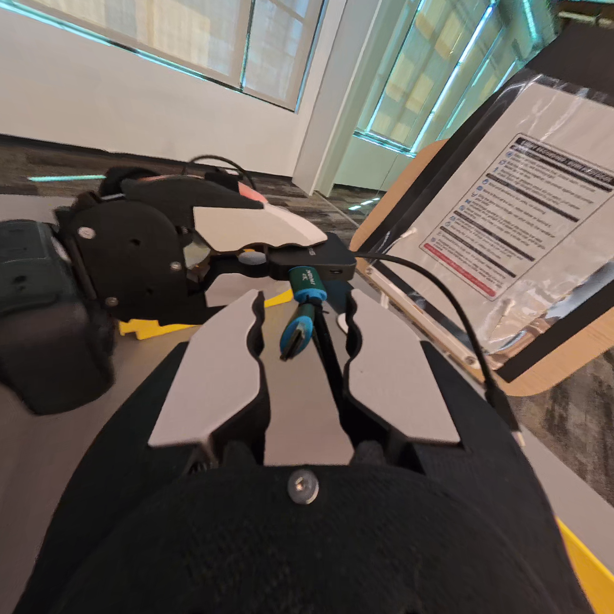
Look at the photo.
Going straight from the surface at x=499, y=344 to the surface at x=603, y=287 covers 0.118 m.
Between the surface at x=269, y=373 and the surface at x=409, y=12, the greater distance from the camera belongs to the surface at x=409, y=12.
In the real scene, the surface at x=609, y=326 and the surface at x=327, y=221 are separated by 2.842 m, point to point.
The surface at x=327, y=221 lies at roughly 2.946 m from the camera.
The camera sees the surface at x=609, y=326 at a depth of 0.286 m.
